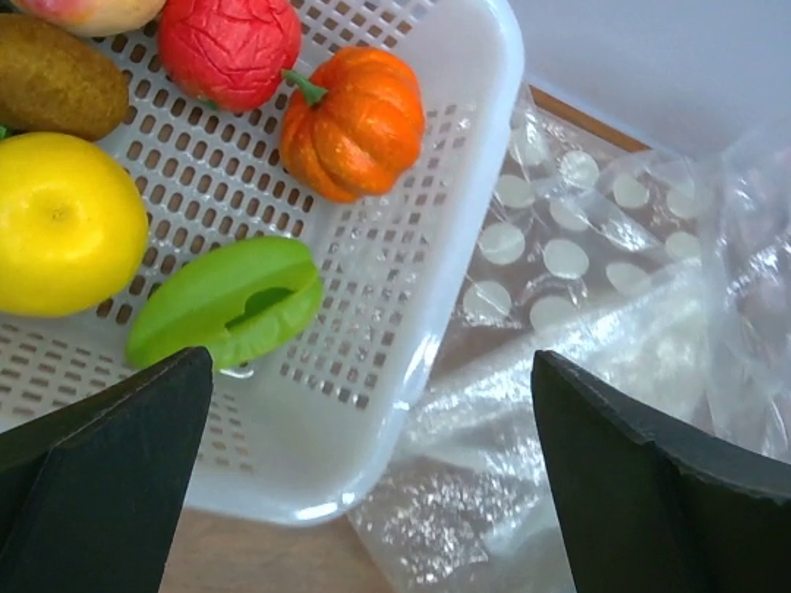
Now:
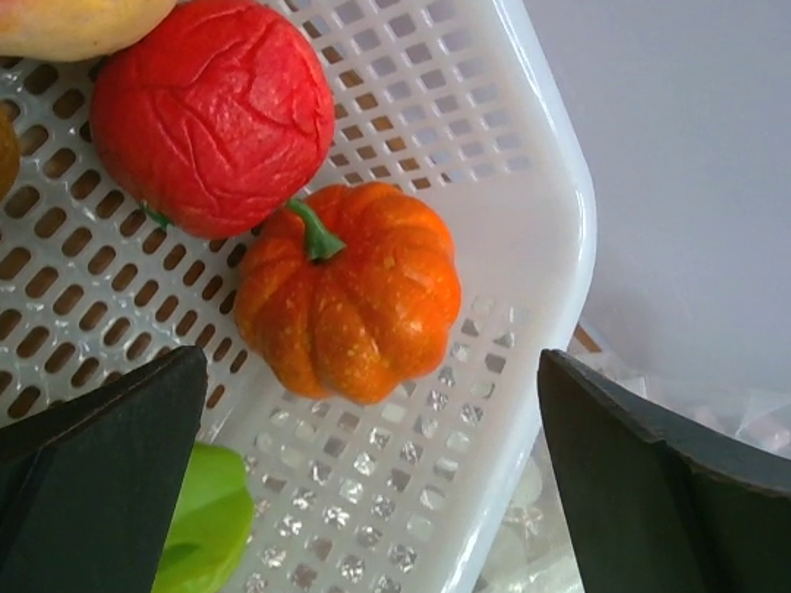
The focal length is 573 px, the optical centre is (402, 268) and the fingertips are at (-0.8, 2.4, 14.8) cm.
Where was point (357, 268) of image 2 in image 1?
[333, 99]
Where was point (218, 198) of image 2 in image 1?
[229, 75]
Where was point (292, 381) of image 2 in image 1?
[319, 186]
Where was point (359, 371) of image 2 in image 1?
[348, 161]
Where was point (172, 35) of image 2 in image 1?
out of view
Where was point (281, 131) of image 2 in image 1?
[248, 23]
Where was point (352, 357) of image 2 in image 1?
[340, 153]
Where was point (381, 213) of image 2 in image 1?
[344, 62]
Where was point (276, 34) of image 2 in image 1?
out of view
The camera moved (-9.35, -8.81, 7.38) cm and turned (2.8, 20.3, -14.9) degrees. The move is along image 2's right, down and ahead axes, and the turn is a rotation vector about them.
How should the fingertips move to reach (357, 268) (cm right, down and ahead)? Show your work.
In image 1: (333, 99)
Lens distortion: small
Without the rotation = (333, 99) rotated by (-2.8, -20.3, 14.9) degrees = (162, 73)
Disparity in x = 162 - 357 = -195 px
Pixels from centre = 162 - 402 = -240 px
Depth = (focal length * move right - pixels from centre * move ahead) / disparity = (573 * (-9.35) - (-240) * 7.38) / (-195) = (-5357.55 - (-1771.2)) / (-195) = -3586.35 / (-195) = 18.4 cm
Right of the camera = (x - centre x) * depth / focal length = (357 - 402) * 18.4 / 573 = -1.4 cm
Down from the camera = (y - centre y) * depth / focal length = (268 - 268) * 18.4 / 573 = 0.0 cm
Offset = (right, down, depth) - fingertips = (-1.4, 0.0, 18.4) - (-0.8, 2.4, 14.8) = (-0.6, -2.4, 3.6) cm
Would closing now pinch that exact spot? no
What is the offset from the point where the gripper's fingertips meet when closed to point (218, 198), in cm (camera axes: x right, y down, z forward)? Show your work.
In image 1: (229, 75)
Lens distortion: small
Without the rotation = (229, 75) rotated by (-2.8, -20.3, 14.9) degrees = (45, 2)
Disparity in y = 2 - 198 = -196 px
Pixels from centre = 2 - 268 = -266 px
Depth = (focal length * move down - pixels from centre * move ahead) / disparity = (573 * (-8.81) - (-266) * 7.38) / (-196) = (-5048.13 - (-1963.08)) / (-196) = -3085.05 / (-196) = 15.7 cm
Right of the camera = (x - centre x) * depth / focal length = (218 - 402) * 15.7 / 573 = -5.0 cm
Down from the camera = (y - centre y) * depth / focal length = (198 - 268) * 15.7 / 573 = -1.9 cm
Offset = (right, down, depth) - fingertips = (-5.0, -1.9, 15.7) - (-0.8, 2.4, 14.8) = (-4.2, -4.3, 0.9) cm
Would closing now pinch that exact spot? no
